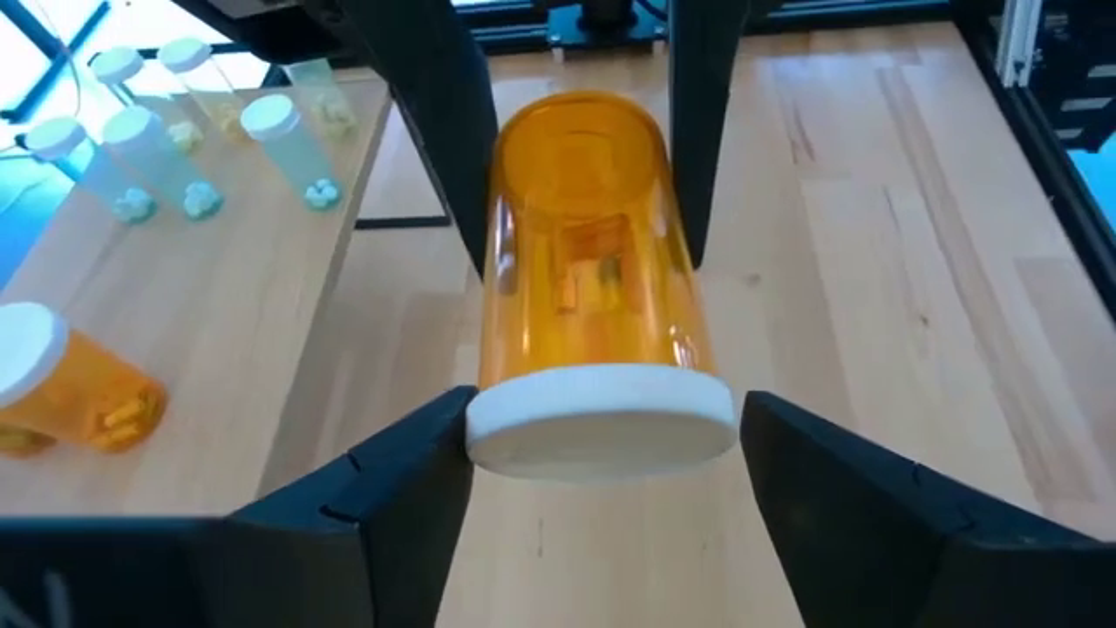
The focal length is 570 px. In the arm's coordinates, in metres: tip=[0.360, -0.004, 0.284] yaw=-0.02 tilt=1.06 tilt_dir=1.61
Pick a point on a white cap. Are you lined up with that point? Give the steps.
White cap: at (600, 419)
Going straight down, the gripper lands at: (614, 418)
Error right in the image ≈ -0.002 m
Error up in the image ≈ -0.014 m
Image right, in the arm's axes = (cos(yaw), sin(yaw)) = (cos(-0.02), sin(-0.02)) = (1.000, -0.020)
Image up, in the arm's axes = (-sin(yaw), cos(yaw)) = (0.020, 1.000)
Move = error right · image right + error up · image up = -0.002 · (1.000, -0.020) + (-0.014) · (0.020, 1.000) = (-0.002, -0.014) m
New position = tip + move = (0.360, -0.004) + (-0.002, -0.014) = (0.358, -0.018) m
Length of the move = √((-0.002)² + (-0.014)²) = 0.014 m
Lined up (within 0.02 m)? 0.014 < 0.02, so yes
